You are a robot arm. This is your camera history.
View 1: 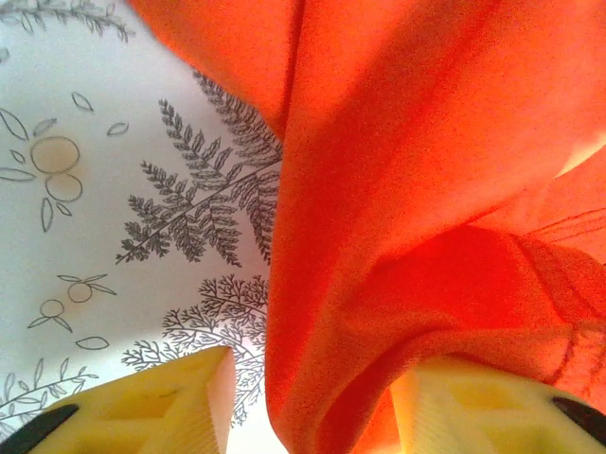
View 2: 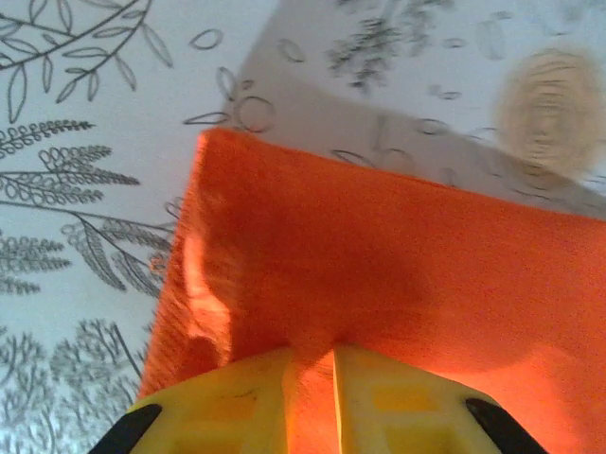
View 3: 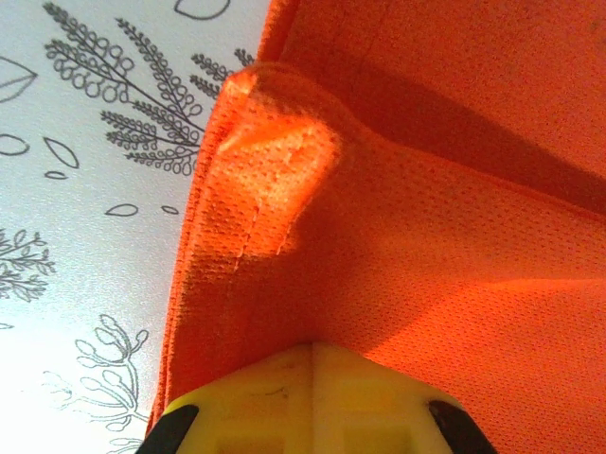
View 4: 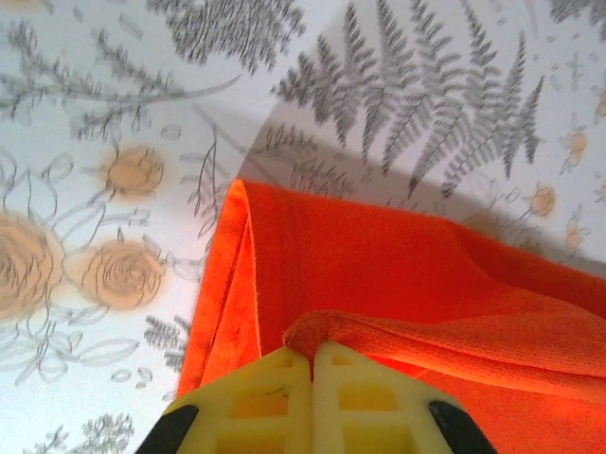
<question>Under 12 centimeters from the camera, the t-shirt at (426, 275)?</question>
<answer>No</answer>
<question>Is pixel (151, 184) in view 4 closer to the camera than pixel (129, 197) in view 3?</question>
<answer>No</answer>
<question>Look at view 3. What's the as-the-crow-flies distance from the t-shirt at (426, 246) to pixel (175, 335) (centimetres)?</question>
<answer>5.5</answer>
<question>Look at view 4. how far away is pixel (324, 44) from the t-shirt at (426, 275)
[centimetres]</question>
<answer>11.0</answer>
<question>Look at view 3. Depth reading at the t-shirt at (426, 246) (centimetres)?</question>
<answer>7.7</answer>
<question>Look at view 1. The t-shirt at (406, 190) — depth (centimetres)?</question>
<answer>11.5</answer>
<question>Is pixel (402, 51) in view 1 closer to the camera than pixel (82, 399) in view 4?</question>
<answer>Yes</answer>
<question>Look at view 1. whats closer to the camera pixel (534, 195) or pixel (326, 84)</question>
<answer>pixel (326, 84)</answer>
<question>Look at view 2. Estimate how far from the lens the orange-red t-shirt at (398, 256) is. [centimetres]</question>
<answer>9.4</answer>
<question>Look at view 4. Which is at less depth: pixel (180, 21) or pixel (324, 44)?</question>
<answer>pixel (180, 21)</answer>
